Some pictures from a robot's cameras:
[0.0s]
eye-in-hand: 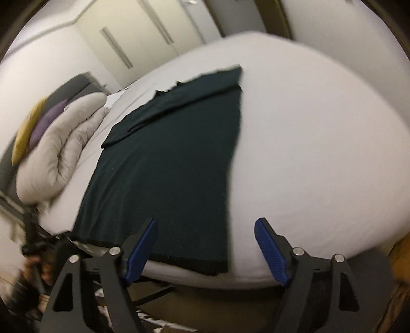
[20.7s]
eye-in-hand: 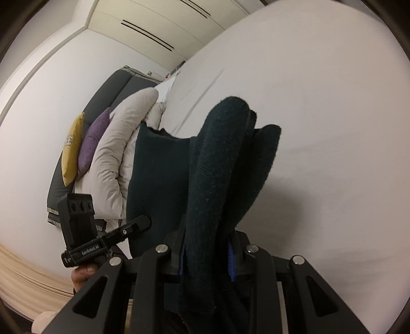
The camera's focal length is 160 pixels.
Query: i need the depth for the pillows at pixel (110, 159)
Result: 65.0cm
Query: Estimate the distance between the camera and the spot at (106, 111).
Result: 78.9cm
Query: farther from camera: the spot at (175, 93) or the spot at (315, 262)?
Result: the spot at (175, 93)
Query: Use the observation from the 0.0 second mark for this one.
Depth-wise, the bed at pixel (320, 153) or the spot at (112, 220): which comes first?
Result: the bed at pixel (320, 153)
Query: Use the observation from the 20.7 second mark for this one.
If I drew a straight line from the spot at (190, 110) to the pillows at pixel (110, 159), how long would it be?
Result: 43.8cm
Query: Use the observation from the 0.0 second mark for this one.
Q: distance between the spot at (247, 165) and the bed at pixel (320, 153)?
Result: 9.7cm
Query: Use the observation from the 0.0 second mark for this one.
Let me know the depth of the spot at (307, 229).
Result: 12.2cm
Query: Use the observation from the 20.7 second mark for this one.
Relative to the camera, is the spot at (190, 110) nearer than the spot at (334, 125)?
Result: no
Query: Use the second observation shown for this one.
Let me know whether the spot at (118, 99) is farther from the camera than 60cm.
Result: yes
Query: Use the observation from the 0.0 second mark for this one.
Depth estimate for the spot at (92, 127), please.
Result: 81.1cm
